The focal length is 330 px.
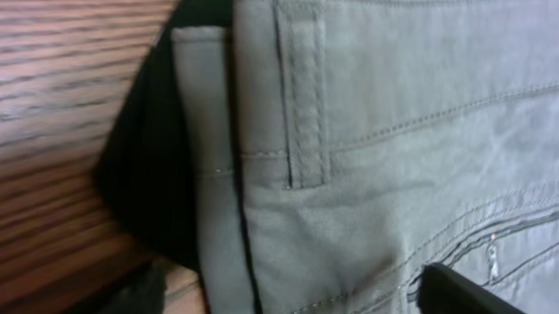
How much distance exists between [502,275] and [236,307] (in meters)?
0.13

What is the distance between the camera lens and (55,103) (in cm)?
9.0

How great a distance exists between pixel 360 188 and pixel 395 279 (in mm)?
37

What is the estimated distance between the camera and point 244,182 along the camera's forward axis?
0.09 meters

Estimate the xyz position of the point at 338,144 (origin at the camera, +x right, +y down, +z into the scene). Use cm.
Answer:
(1.6, -0.3, 8.6)

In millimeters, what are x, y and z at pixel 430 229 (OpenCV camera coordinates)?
(55, 27, 117)

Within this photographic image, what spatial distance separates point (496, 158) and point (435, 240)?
4.4 centimetres

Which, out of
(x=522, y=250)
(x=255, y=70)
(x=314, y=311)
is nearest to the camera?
(x=255, y=70)

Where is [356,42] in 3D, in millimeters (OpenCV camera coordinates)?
(20, -29, 82)

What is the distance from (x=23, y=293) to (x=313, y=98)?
0.09 metres

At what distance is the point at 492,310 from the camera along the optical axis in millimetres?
62

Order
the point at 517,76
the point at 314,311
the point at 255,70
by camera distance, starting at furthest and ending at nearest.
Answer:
1. the point at 517,76
2. the point at 314,311
3. the point at 255,70

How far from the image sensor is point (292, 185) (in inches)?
3.35

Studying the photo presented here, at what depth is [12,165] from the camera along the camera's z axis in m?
0.08

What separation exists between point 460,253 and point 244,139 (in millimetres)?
107

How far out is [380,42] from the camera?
0.286ft

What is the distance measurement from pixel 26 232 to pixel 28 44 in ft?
0.16

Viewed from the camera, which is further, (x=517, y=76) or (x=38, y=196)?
(x=517, y=76)

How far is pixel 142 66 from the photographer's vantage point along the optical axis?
0.10 m

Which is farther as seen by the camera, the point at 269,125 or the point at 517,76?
the point at 517,76

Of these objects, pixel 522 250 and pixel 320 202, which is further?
pixel 522 250

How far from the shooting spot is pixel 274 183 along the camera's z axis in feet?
0.28

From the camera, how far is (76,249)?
9.0 centimetres
